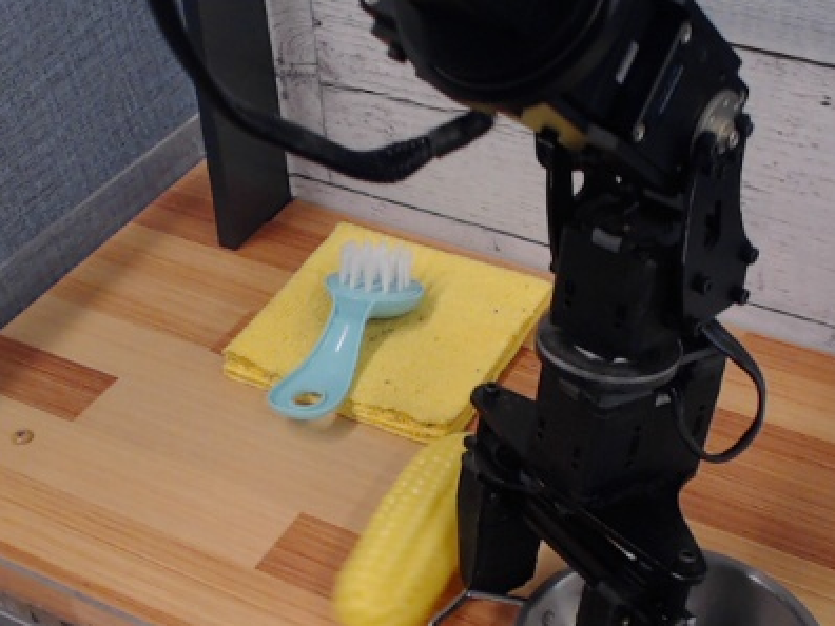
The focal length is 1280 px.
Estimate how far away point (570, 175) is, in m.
0.332
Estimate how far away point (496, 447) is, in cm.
39.7
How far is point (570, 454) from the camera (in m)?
0.354
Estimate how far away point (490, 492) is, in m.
0.395
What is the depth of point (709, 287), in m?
0.330
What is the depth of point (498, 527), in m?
0.407
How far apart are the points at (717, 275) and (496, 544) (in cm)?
12.3
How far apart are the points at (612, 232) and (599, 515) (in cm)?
8.0
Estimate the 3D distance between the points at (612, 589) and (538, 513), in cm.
4.5
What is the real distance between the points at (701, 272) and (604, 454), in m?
0.058
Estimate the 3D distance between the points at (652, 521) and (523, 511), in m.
0.053
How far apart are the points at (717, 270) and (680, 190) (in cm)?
2.8
